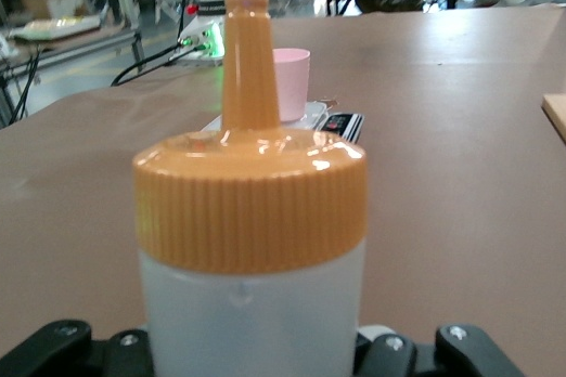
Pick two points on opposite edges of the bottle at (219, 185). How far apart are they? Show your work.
True span ≈ 4.3 cm
Opposite edges: (134, 185), (365, 185)
Apparent span = 365 − 134 = 231 px
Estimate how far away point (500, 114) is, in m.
0.617
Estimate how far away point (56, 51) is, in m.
1.532
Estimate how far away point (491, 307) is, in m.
0.297
